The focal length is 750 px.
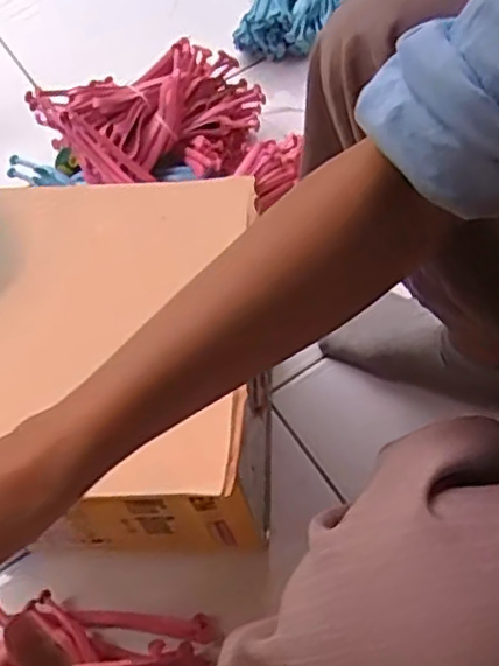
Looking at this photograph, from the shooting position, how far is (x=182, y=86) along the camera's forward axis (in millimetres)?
809

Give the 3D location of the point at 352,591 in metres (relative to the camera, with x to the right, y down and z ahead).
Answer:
(0.034, 0.086, 0.251)

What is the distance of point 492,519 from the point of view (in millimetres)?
264

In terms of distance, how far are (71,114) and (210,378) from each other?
554mm

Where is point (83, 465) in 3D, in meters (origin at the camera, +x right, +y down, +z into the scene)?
(-0.061, 0.049, 0.278)

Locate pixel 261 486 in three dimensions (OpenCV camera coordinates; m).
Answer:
(0.011, 0.133, 0.657)

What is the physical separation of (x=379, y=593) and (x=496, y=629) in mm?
37

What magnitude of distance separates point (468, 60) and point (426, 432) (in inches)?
6.25

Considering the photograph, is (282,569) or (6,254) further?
(282,569)

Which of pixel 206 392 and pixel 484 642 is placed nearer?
pixel 484 642

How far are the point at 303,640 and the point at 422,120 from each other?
0.657 ft

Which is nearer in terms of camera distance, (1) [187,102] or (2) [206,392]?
(2) [206,392]

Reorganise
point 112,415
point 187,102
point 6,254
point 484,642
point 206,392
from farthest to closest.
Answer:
point 187,102, point 6,254, point 206,392, point 112,415, point 484,642

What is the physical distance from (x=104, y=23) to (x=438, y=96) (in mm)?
1121

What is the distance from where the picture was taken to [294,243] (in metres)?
0.32

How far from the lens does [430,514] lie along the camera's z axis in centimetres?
25.9

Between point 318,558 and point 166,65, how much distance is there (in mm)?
693

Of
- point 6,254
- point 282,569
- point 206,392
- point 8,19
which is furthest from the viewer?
point 8,19

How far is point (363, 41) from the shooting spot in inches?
16.09

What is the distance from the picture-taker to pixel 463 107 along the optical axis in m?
0.28

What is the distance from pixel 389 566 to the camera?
25.0 cm

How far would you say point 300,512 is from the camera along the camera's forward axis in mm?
663

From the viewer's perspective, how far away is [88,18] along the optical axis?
122.2cm
